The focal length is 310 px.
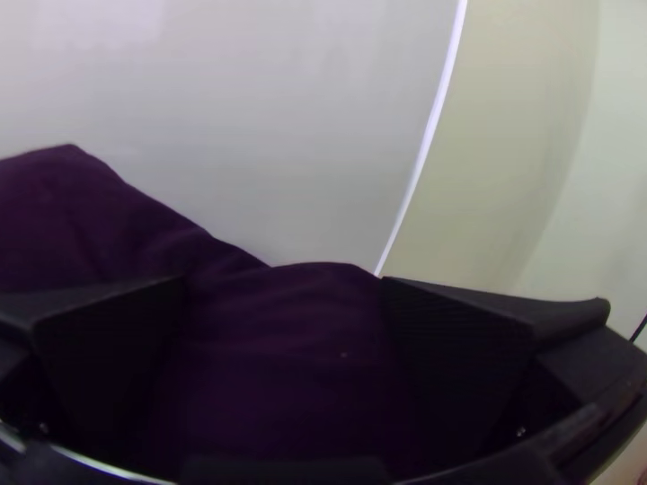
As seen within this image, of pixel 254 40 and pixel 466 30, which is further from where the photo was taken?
pixel 466 30

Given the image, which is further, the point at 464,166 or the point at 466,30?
the point at 464,166

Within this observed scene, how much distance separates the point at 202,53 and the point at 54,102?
20.0cm

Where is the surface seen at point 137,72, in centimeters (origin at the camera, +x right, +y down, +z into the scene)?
(-21.3, -19.5, 27.1)

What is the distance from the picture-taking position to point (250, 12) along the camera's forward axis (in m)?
0.289

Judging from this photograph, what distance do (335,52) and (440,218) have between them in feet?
1.430

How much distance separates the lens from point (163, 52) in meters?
0.273

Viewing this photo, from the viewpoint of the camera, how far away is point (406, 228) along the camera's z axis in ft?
2.051

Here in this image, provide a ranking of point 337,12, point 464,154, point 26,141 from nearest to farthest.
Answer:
point 26,141
point 337,12
point 464,154

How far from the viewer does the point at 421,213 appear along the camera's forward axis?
0.622m

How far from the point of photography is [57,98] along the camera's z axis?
0.234m

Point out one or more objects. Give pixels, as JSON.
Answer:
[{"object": "dark cloth", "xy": [53, 216]}]

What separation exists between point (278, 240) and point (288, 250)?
2.9 cm

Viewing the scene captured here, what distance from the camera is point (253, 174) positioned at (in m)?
0.415

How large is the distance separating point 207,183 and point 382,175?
29.4 centimetres

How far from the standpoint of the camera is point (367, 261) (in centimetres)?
62.6

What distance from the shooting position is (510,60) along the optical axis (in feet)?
1.707

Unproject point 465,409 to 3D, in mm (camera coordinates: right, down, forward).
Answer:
(36, 42, 64)
